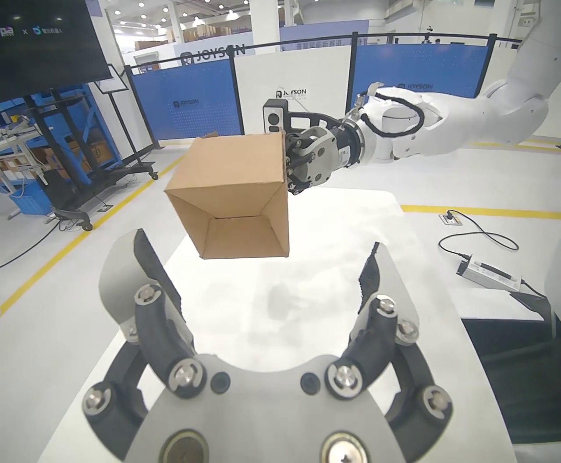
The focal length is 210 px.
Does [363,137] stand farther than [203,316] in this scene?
No

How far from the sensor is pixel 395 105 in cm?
24.2

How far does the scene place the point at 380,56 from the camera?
2.184 m

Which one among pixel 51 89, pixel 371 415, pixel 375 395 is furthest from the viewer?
pixel 51 89

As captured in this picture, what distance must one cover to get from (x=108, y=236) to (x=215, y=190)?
1957 millimetres

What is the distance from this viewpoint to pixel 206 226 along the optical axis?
0.177 m

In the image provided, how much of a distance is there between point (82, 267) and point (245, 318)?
63.25 inches

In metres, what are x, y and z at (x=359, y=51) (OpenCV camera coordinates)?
(1.002, -2.031, 2.187)

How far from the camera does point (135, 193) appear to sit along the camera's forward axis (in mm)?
2191

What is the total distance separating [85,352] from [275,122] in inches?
51.24

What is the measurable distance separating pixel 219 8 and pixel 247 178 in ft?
18.520

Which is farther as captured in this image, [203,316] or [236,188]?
[203,316]

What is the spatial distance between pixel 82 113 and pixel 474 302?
3484 millimetres

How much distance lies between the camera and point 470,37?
1947 millimetres

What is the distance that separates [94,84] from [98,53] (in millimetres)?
646

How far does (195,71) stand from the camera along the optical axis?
259.6 cm

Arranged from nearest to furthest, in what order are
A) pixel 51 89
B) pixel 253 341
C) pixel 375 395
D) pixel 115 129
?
pixel 375 395 < pixel 253 341 < pixel 51 89 < pixel 115 129

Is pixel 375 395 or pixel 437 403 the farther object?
pixel 375 395

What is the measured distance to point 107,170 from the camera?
7.182ft

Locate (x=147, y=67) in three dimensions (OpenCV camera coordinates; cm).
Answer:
(-173.9, -241.4, 285.4)

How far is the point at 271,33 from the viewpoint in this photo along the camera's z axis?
333.3cm

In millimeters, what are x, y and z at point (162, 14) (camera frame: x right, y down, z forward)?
(-1929, -4048, 3489)

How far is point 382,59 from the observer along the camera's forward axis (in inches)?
86.36
